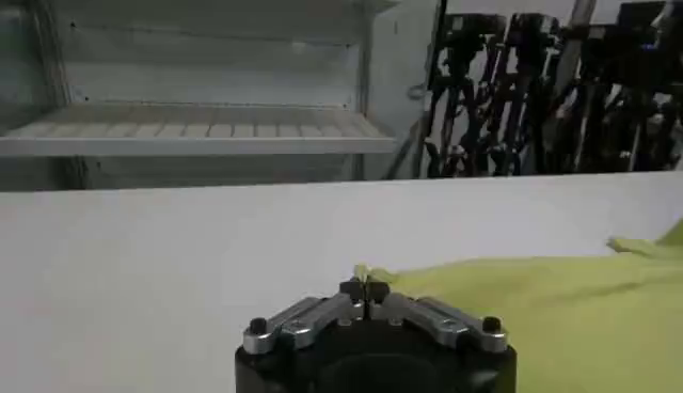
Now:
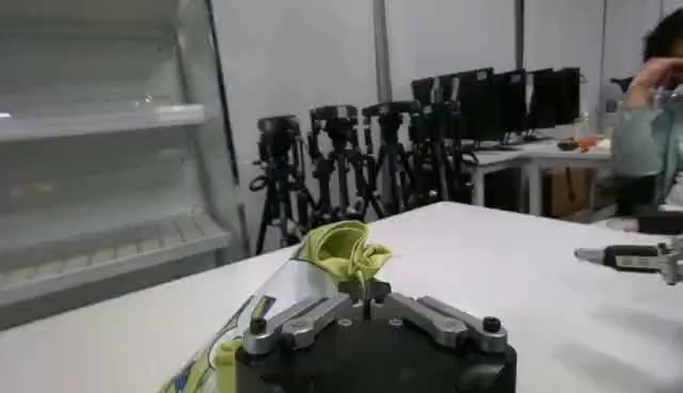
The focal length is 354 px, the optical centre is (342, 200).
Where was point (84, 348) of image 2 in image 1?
[329, 236]
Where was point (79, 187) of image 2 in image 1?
[246, 53]
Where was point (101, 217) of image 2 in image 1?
[260, 90]
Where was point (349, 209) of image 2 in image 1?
[512, 147]
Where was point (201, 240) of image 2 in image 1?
[365, 140]
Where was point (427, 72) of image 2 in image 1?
out of view
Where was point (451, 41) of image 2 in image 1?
out of view
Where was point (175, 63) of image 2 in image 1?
out of view
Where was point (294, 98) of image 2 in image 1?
out of view
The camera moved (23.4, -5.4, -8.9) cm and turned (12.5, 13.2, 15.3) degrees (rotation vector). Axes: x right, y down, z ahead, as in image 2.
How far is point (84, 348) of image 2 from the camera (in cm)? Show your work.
In image 1: (329, 236)
Lens distortion: small
With the camera's turn undone = (329, 236) rotated by (-12.5, -13.2, -15.3) degrees = (265, 333)
Disparity in x = 265 - 84 = 181 px
Pixels from centre = 265 - 342 = -77 px
Depth = (focal length × move right - pixels from centre × move ahead) / disparity = (354 × 23.4 - (-77) × (-8.9)) / 181 = (8283.6 - 685.3) / 181 = 7598.3 / 181 = 42.0 cm
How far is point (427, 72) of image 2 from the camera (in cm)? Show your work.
In image 1: out of view, so can't triangulate
Depth by eye ≈ 212.8 cm
